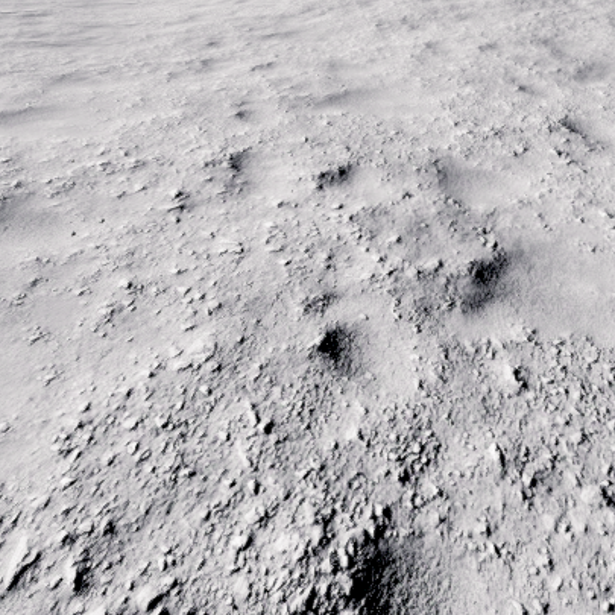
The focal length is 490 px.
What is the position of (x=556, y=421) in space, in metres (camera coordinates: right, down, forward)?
(1.38, 0.62, 2.61)

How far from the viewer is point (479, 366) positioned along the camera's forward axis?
2.90 metres

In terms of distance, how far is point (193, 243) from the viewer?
12.8 feet

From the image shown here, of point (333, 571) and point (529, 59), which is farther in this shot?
point (529, 59)

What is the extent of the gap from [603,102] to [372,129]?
3.40 metres

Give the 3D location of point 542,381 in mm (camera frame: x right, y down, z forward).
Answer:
(1409, 436, 2814)

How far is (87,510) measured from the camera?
2322mm

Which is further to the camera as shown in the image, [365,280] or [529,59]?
[529,59]

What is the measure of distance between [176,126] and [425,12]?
7.83 m

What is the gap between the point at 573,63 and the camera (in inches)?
293

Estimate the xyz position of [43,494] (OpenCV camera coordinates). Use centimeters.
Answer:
(-117, 83, 239)

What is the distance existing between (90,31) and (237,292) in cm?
949

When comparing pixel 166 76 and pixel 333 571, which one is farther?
pixel 166 76

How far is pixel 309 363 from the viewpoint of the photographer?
2.93m

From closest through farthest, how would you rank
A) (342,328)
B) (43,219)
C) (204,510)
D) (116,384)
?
(204,510)
(116,384)
(342,328)
(43,219)

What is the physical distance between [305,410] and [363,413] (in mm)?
312

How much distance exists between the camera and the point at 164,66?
801 cm

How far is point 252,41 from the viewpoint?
929 centimetres

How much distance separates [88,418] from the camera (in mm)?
2692

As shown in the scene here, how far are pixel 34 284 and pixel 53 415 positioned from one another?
1215mm

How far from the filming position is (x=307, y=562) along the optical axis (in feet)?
6.95

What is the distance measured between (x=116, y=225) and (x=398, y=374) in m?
2.67

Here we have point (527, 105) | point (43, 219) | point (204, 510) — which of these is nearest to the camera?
point (204, 510)
